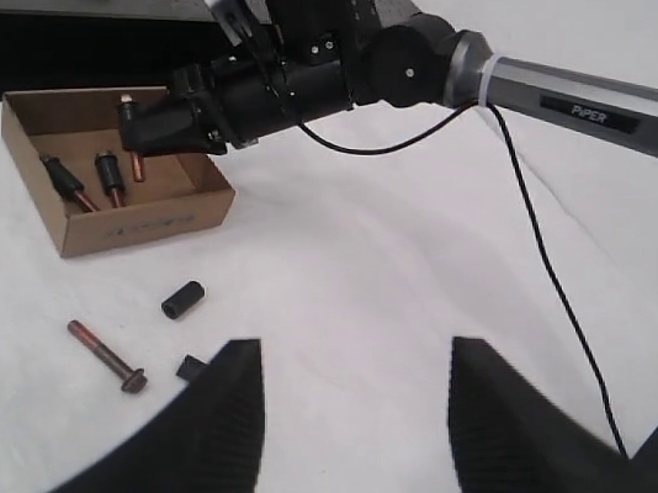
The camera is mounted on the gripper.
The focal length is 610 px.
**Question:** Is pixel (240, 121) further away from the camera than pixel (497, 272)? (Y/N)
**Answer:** N

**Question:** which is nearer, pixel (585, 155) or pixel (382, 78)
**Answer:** pixel (382, 78)

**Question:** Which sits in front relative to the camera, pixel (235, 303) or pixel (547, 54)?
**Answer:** pixel (235, 303)

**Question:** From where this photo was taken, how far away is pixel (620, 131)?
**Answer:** around 15.3 in

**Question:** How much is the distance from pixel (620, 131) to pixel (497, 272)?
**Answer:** around 14.8 in

